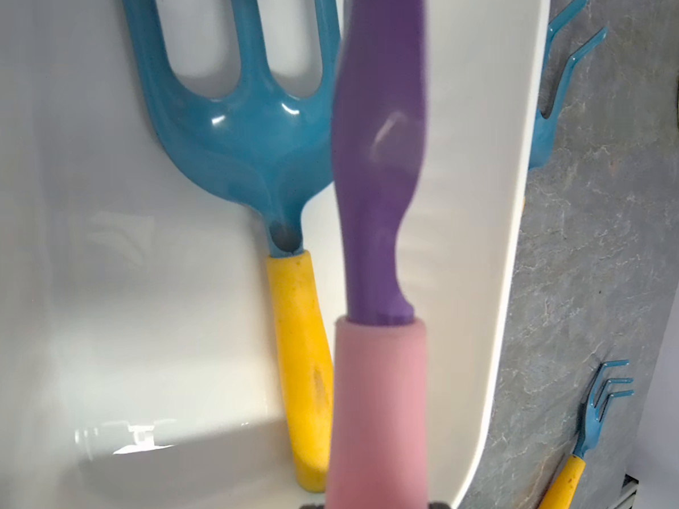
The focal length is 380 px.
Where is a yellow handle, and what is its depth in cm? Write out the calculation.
Position in the image: (304, 361)
Endpoints: (291, 256), (321, 490)
Span in pixels = sqrt((321 - 291)^2 + (490 - 256)^2) = 236 px
True span ≈ 9.7 cm
Depth = focal length * true span / span in pixels = 380 * 9.7 / 236 = 15.6 cm
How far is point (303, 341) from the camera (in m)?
0.152
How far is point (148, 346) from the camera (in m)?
0.139
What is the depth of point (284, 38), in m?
0.146
